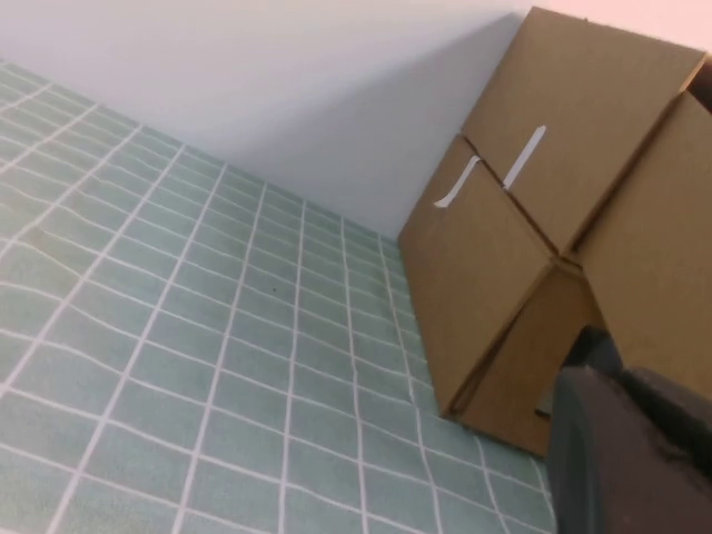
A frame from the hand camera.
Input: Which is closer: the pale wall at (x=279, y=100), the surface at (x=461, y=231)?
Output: the surface at (x=461, y=231)
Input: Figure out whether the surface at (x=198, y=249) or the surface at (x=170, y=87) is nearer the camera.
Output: the surface at (x=198, y=249)
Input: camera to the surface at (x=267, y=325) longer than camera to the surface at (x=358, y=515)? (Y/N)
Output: Y
